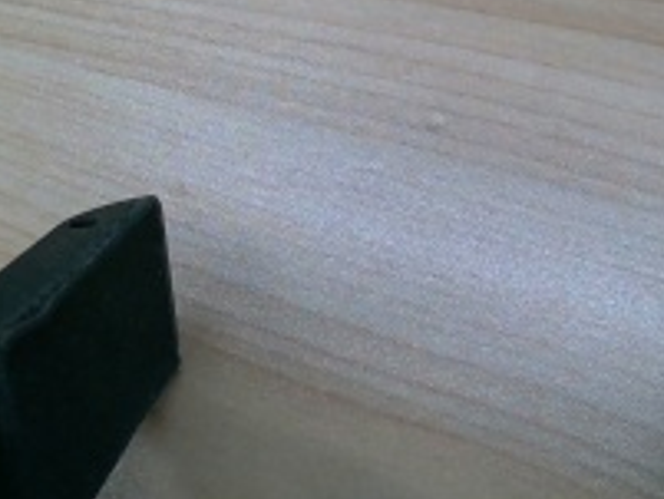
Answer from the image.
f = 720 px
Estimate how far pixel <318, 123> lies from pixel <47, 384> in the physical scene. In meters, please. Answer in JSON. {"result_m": 0.063}
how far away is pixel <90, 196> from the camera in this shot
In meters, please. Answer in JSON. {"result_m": 0.115}
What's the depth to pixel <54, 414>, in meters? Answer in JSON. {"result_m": 0.068}
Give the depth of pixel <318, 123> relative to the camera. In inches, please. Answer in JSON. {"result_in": 4.6}
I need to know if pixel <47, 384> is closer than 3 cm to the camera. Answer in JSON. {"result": false}
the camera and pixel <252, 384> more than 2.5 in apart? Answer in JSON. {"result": true}
